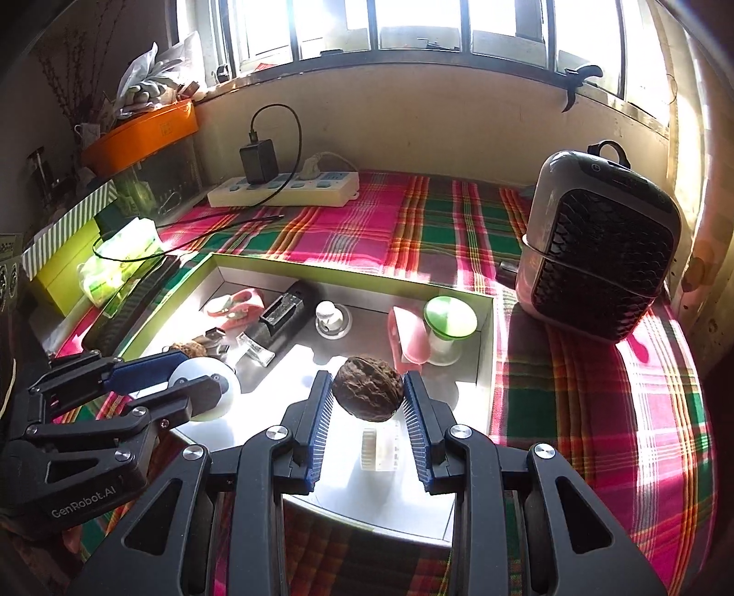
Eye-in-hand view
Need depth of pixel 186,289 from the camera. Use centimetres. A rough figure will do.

21

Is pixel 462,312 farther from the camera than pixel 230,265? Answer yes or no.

No

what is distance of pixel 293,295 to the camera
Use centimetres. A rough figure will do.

20

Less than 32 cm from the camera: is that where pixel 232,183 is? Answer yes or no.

No

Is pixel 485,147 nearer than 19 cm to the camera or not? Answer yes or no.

No

